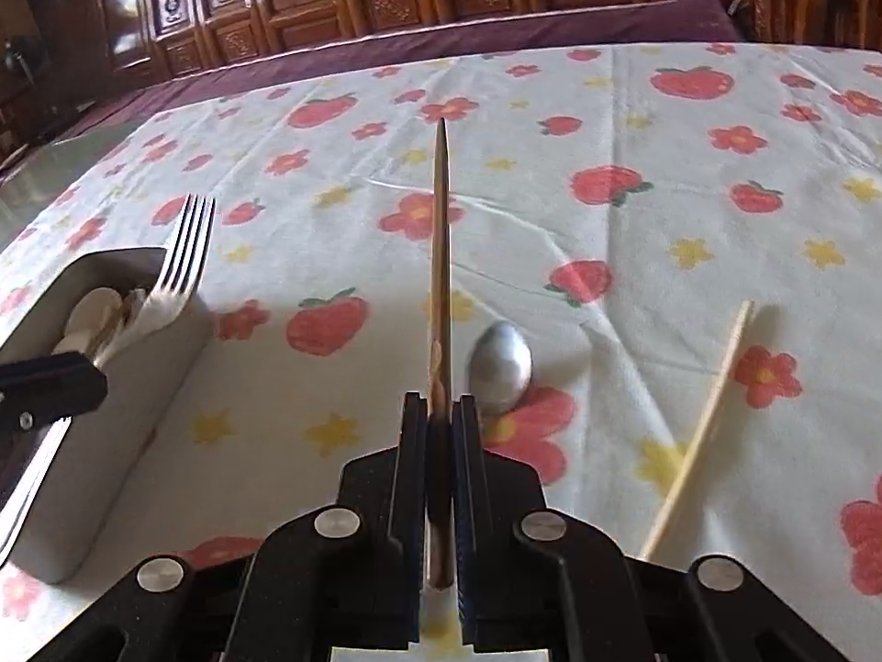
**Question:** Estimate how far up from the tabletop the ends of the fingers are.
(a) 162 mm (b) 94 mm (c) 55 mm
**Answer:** (b)

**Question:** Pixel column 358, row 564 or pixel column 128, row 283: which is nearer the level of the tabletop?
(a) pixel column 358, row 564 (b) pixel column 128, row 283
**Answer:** (b)

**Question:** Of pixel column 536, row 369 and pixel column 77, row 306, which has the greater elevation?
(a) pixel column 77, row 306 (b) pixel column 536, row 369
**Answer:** (a)

